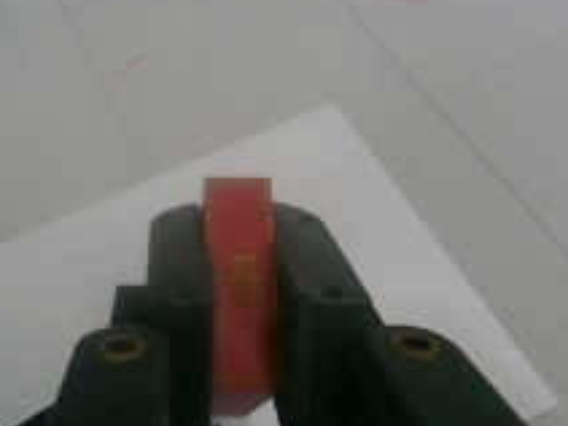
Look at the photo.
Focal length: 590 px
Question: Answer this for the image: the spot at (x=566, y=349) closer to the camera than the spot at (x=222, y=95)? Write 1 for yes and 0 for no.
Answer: 1

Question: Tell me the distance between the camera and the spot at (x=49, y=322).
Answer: 0.156 m

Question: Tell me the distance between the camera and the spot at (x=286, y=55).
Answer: 0.206 m

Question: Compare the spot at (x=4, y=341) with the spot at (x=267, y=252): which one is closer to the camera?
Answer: The spot at (x=267, y=252)

